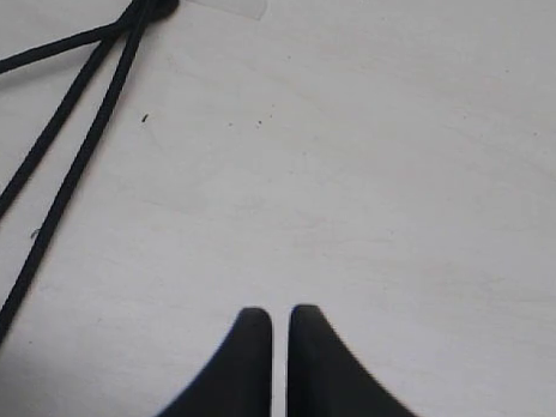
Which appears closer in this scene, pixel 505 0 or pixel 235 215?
pixel 235 215

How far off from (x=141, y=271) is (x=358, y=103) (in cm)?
14.8

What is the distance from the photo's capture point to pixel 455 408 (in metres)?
0.27

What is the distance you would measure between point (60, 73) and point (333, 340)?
0.28 meters

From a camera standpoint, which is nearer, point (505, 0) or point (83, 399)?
point (83, 399)

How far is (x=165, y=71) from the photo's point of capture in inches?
12.99

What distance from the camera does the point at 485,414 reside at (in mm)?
274

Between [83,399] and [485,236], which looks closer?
[83,399]

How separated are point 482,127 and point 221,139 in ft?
0.47

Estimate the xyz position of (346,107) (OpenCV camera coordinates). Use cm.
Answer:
(3.8, -5.6, 32.8)

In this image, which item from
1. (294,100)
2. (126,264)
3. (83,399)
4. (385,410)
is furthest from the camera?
(294,100)

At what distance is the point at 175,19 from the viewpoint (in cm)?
34.3

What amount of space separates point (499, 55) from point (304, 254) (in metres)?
0.17

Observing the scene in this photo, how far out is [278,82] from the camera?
0.33 meters

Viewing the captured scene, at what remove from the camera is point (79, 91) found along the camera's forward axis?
0.32 meters

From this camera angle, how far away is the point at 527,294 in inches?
11.61

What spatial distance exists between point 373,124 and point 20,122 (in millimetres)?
190

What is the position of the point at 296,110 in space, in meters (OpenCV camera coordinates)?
(0.010, -0.054, 0.325)

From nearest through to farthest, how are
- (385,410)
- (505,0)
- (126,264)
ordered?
(385,410), (126,264), (505,0)

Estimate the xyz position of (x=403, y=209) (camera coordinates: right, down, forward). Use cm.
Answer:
(6.5, 0.0, 30.8)

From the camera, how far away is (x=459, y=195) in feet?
1.02

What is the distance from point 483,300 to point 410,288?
3.6 centimetres

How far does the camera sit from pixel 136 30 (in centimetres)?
32.8
